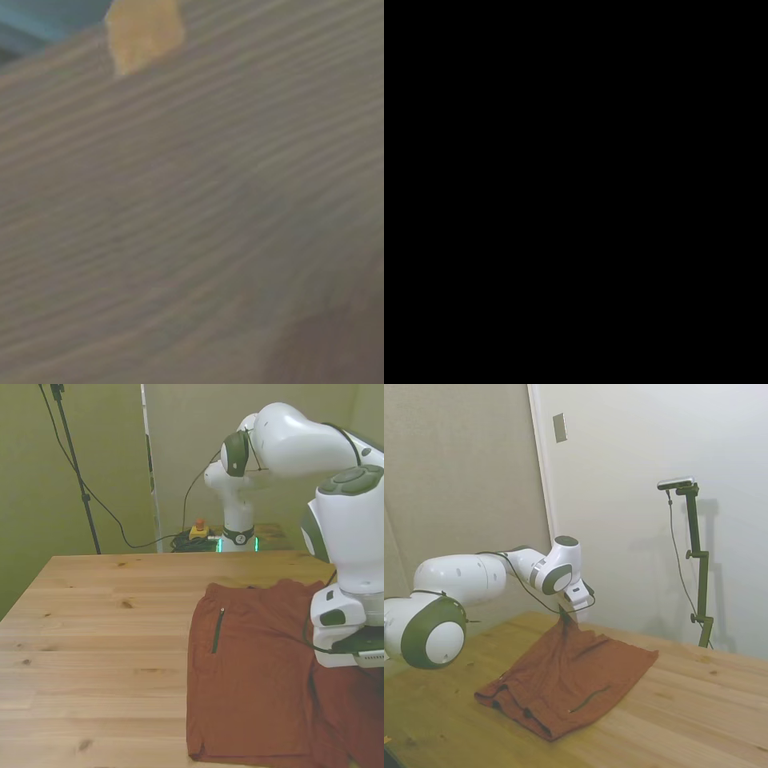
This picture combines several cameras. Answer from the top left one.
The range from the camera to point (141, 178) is 25cm.
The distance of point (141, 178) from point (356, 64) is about 6cm.
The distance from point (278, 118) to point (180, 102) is 3cm.
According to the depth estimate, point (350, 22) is 23cm from the camera.
